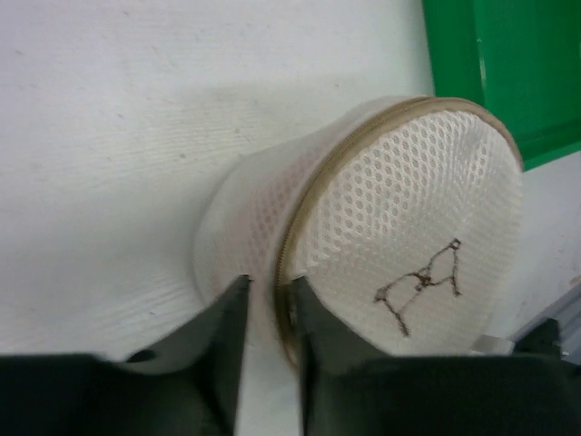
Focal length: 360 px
How far back from the lens is the spot at pixel x=315, y=151? Tell me briefly.
=> Its depth is about 14.7 centimetres.
From the camera, how far is the spot at pixel x=195, y=393? Tell me briefly.
=> The spot at pixel x=195, y=393 sits about 6.3 centimetres away.
How far is the spot at pixel x=408, y=209 from me, looking through this camera? Tell me briefly.
=> About 15.5 centimetres.
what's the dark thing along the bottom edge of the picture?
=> the gripper's fingers
how far the spot at pixel x=408, y=209 from the spot at pixel x=503, y=58
Tell me briefly.
=> Approximately 37.8 centimetres.
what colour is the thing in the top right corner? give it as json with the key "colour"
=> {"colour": "green"}
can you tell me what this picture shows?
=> a dark gripper is at the rim of a white, mesh-textured round item with a brown design on it, on a white surface with something green in the top right corner.
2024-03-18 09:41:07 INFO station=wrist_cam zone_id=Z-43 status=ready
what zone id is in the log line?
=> the zone id is Z-43.
